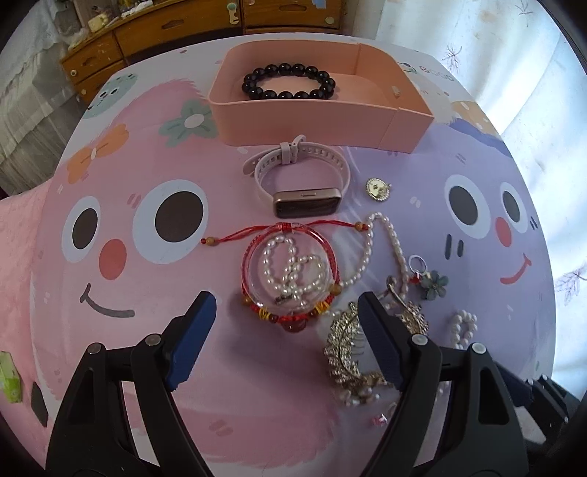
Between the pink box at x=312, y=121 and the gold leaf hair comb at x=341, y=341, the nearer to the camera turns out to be the gold leaf hair comb.
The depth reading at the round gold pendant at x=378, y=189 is 16.1 cm.
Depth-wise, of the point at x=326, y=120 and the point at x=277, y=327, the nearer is the point at x=277, y=327.
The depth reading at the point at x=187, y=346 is 7.6 cm.
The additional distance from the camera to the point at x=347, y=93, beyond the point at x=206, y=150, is 2.9 cm.
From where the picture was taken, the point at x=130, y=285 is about 13.6 cm away.
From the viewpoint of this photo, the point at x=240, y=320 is 13.1 cm away.
